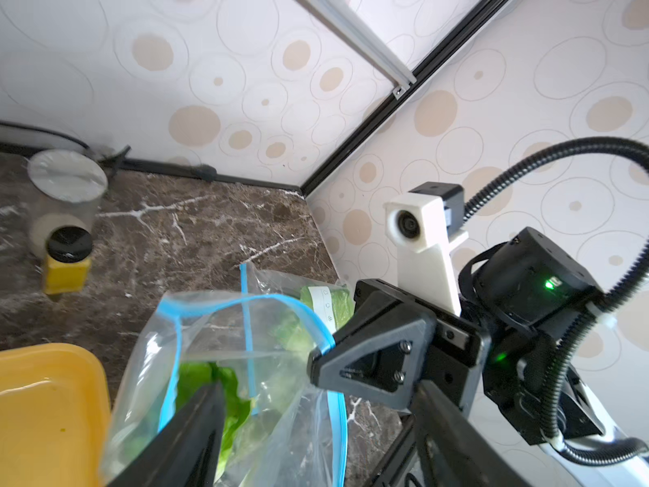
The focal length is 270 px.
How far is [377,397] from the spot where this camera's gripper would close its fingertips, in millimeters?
103

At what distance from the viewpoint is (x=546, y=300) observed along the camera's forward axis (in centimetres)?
21.2

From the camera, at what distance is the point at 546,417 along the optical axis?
217mm

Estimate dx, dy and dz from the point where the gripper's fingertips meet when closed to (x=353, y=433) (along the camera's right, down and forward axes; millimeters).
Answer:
(66, 342, 510)

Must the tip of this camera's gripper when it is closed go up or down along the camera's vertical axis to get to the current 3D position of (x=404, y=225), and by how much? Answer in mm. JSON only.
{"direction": "up", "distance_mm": 62}

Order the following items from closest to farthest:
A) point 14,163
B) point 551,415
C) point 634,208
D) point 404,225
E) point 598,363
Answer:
point 404,225, point 551,415, point 14,163, point 634,208, point 598,363

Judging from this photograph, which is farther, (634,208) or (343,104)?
(343,104)

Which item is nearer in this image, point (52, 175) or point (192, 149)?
point (52, 175)

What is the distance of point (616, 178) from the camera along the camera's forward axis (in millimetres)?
515

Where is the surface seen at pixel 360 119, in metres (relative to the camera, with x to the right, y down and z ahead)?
(0.103, -0.335, 0.791)

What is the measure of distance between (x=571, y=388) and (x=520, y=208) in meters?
0.461

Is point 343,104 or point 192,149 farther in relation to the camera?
point 343,104

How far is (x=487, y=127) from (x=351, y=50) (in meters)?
0.348

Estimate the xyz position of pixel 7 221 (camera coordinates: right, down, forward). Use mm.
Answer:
(-444, -29, 364)

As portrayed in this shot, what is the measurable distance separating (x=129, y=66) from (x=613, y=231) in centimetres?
88.7

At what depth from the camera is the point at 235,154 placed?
0.690 m

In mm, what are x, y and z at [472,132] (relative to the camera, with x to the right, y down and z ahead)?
(349, -246, 656)

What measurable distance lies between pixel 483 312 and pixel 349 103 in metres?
0.625

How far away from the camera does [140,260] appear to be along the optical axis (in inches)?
18.20

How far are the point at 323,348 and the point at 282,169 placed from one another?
0.731 meters

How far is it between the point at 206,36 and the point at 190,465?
0.542 metres

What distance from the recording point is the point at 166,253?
50.0 centimetres

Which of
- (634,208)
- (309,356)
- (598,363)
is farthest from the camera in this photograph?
(598,363)

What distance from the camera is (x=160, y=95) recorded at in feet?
1.579

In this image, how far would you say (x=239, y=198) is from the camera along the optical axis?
69.7 cm

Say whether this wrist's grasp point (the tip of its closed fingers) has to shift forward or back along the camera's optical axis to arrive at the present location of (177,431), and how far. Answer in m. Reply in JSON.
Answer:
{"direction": "back", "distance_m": 0.025}

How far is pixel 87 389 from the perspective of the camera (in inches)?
12.61
